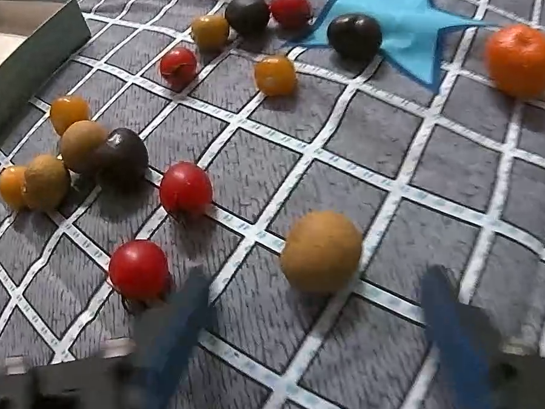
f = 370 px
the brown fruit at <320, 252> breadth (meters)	0.024
